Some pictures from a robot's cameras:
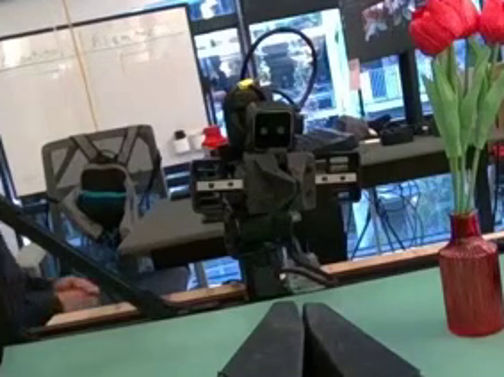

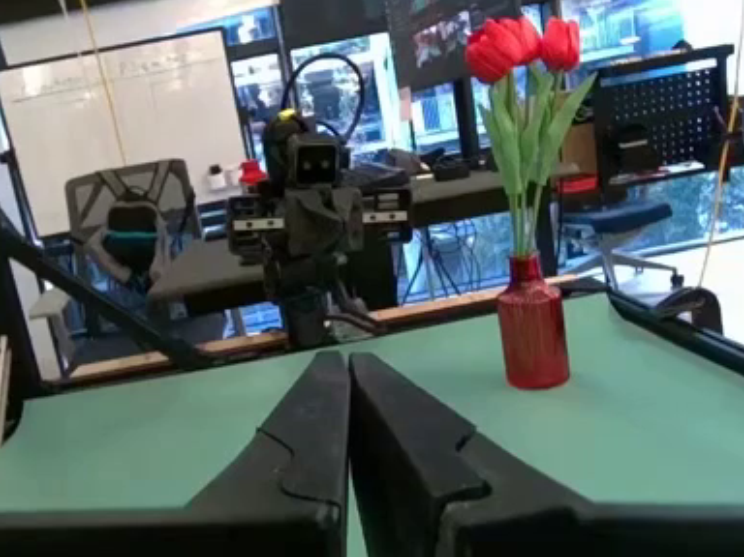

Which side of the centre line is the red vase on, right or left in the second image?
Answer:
Right.
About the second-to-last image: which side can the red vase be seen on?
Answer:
Right.
